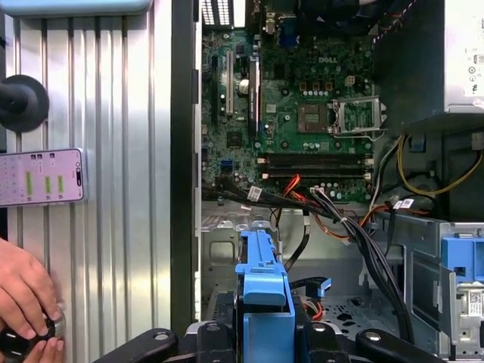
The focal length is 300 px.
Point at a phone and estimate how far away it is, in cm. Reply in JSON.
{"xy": [34, 177], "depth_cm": 43.1}
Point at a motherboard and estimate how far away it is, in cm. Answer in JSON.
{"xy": [277, 90], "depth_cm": 42.5}
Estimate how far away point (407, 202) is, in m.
0.343
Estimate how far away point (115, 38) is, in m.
0.439
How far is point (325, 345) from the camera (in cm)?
9.6
